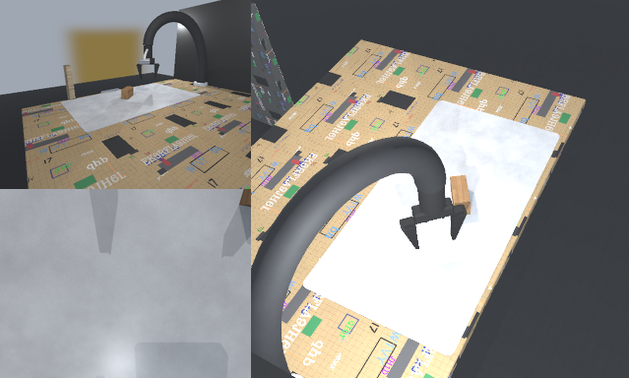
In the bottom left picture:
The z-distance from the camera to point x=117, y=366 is twenty-two centimetres.
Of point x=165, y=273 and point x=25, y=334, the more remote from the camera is point x=25, y=334.
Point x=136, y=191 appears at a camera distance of seventeen centimetres.
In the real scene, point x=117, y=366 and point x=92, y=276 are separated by nine centimetres, point to point.
